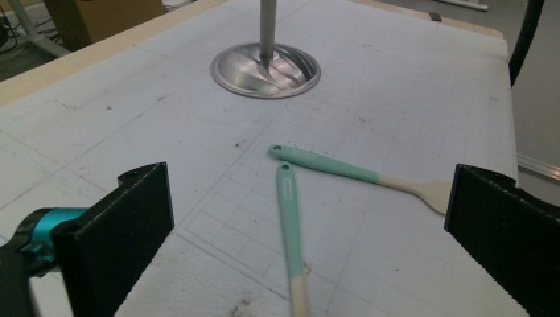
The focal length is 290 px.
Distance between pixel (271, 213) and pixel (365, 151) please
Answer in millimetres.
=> 123
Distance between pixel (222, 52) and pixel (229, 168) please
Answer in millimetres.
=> 218
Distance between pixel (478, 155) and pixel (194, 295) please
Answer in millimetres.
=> 304
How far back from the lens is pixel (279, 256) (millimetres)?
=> 210
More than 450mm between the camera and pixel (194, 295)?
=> No.
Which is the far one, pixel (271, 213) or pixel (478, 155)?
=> pixel (478, 155)
